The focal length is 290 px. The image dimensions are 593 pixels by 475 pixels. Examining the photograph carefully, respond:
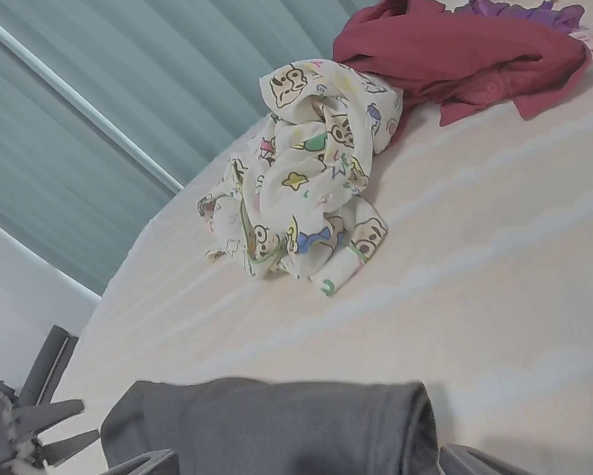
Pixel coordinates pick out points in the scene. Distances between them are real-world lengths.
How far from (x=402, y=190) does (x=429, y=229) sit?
62 millimetres

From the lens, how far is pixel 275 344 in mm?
207

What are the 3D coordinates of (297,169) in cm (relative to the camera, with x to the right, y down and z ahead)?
(0.0, -5.6, 24.0)

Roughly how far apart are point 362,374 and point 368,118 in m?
0.229

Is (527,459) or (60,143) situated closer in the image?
(527,459)

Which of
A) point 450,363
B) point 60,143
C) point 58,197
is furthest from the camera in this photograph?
point 58,197

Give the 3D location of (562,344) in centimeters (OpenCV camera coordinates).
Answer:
(11.4, 3.8, 8.9)

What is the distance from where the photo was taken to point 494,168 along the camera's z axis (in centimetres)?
18.8

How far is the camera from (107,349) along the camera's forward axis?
564mm

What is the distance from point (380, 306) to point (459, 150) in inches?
6.24

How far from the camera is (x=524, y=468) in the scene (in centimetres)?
6.7

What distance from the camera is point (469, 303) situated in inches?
5.24

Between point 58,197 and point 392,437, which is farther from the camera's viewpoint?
point 58,197

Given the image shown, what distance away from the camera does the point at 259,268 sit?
0.848 ft

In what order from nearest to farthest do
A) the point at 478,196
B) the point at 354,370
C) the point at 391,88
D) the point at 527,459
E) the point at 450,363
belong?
the point at 527,459 → the point at 450,363 → the point at 354,370 → the point at 478,196 → the point at 391,88

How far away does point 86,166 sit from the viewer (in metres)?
1.630

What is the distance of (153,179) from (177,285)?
1.482m

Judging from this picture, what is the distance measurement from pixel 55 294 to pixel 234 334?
273.7 cm

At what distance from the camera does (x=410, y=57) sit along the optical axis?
0.241m

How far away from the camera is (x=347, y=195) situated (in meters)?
0.239

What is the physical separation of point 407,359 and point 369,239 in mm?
99

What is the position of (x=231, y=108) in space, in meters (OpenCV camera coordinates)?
(-0.328, -0.667, 1.461)

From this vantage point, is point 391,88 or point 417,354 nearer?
point 417,354
